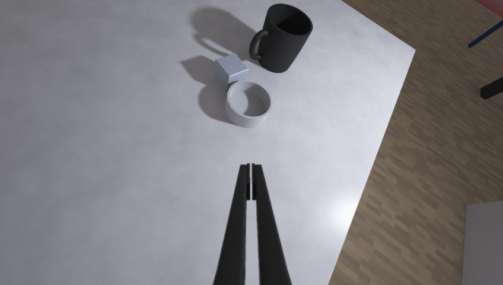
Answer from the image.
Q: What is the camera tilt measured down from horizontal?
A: 62 degrees
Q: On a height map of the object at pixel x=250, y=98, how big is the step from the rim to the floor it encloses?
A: 0.026 m
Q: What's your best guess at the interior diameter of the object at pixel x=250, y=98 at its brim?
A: 0.068 m
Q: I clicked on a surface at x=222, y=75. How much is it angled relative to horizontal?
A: 90 degrees
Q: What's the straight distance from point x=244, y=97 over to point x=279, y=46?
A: 0.106 m
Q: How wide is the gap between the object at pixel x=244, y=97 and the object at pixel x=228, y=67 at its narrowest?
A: 0.008 m
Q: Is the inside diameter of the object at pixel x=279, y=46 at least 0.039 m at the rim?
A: Yes
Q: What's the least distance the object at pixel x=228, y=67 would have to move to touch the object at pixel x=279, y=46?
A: 0.026 m
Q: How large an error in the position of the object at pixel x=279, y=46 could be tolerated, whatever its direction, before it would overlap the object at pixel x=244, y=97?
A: 0.057 m
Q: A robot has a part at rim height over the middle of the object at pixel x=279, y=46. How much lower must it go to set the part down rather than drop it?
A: 0.079 m
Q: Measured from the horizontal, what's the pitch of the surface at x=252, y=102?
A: 0 degrees
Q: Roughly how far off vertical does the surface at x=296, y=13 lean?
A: 1 degree
